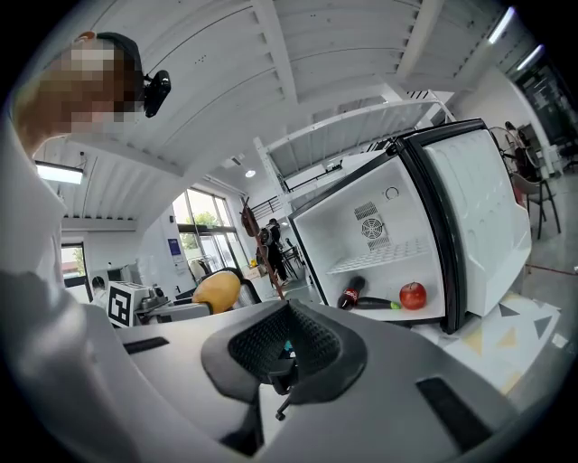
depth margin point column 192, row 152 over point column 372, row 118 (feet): 2.2
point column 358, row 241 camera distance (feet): 1.8
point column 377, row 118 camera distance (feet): 2.9
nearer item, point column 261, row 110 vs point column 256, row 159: point column 261, row 110
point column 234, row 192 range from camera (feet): 20.1
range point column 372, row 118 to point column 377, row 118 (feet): 0.2
